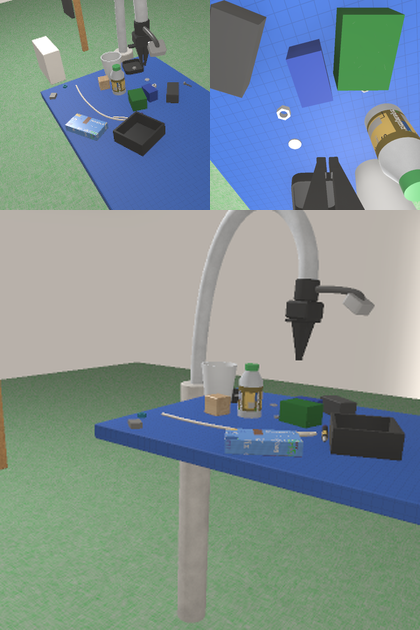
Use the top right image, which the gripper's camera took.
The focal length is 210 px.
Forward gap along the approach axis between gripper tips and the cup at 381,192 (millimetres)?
63 mm
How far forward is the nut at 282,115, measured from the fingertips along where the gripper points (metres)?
0.119 m
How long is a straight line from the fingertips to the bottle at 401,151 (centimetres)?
9.3 cm
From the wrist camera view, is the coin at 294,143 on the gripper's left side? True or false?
true
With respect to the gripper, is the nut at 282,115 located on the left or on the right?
left
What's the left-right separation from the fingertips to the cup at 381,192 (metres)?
0.078 m right
